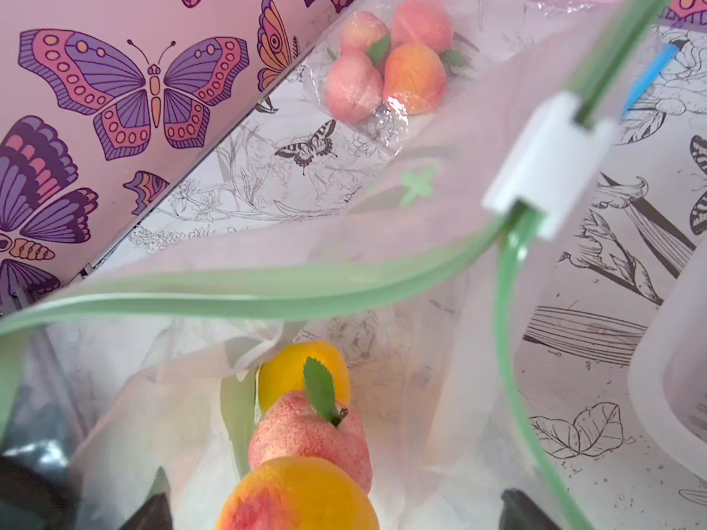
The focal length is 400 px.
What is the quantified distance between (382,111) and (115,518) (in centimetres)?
48.8

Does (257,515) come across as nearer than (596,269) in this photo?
Yes

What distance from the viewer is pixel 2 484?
2.44 inches

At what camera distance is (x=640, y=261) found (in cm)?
33.9

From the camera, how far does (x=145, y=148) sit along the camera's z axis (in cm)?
59.6

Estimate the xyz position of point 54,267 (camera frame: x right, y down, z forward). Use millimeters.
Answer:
(-446, 5, 578)

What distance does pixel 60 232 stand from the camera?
563 millimetres

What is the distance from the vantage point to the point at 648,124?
1.311 ft

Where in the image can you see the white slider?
(547,176)

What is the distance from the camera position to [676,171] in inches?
14.51

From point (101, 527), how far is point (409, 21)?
51.7 cm

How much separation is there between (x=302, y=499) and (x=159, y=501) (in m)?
0.07

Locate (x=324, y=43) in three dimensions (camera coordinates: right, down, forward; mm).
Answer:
(-47, -311, 630)

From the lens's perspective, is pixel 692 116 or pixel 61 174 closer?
pixel 692 116

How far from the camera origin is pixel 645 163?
38.1 centimetres

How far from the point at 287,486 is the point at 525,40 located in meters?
0.53

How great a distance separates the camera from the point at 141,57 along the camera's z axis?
0.54 m

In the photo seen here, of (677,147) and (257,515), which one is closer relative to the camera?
(257,515)
